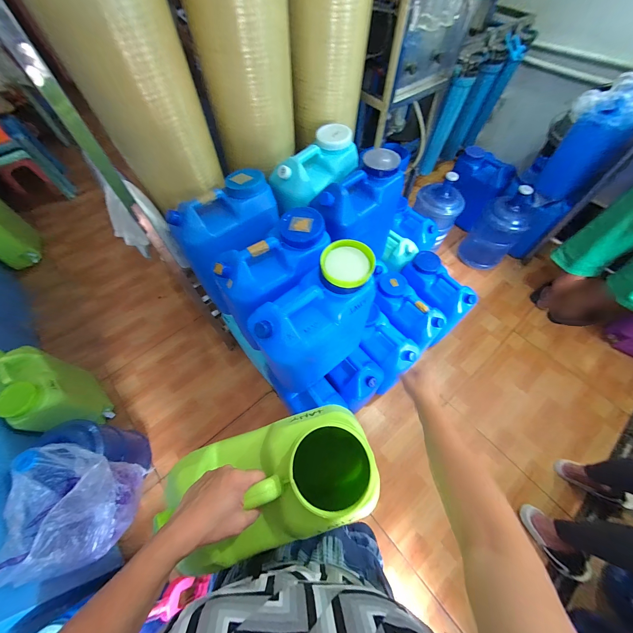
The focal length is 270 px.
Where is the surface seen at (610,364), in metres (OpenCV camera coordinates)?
(1.602, 0.262, 1.485)

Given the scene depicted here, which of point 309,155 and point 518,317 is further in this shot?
point 518,317

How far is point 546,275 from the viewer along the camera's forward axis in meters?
1.673

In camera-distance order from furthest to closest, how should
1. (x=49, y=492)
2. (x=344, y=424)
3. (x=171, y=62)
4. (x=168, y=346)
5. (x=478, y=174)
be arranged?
(x=478, y=174) > (x=168, y=346) > (x=49, y=492) > (x=171, y=62) > (x=344, y=424)

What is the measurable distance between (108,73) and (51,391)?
103.3 centimetres

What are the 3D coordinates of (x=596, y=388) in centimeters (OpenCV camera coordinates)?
(149.1, 38.6, 145.0)

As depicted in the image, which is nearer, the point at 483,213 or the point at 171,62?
the point at 171,62

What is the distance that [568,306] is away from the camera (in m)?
1.603

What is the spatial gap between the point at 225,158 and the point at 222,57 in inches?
10.77

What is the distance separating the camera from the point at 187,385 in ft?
4.718

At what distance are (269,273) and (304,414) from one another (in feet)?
1.281

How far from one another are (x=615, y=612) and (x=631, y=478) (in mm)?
489

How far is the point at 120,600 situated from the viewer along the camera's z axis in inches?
10.58

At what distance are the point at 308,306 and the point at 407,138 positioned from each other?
2.145 metres

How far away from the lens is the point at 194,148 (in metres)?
0.814

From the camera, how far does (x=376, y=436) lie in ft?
4.302

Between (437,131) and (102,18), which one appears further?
(437,131)

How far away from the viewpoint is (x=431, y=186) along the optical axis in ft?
5.285

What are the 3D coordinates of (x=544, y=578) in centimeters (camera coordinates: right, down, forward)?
(22.4, 25.7, 26.7)

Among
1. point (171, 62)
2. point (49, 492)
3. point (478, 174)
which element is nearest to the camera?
point (171, 62)

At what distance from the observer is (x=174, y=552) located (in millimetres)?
295

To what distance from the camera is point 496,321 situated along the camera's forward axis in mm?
1602

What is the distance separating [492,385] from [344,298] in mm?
1225
